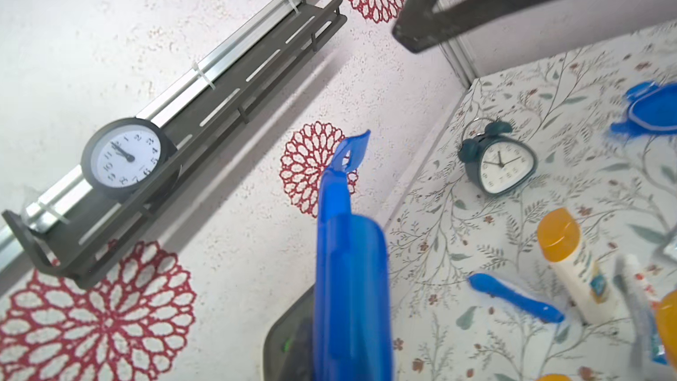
- Where along the depth axis is the white orange-capped bottle at [568, 255], counting from the camera?
A: 0.252 m B: 0.152 m C: 0.419 m
- A: 0.252 m
- narrower than 0.02 m, the white orange-capped bottle at [568, 255]?
A: Yes B: No
- B: No
- How long is the white orange-capped bottle at [568, 255], as best you can tell?
A: 0.218 m B: 0.122 m C: 0.388 m
- B: 0.122 m
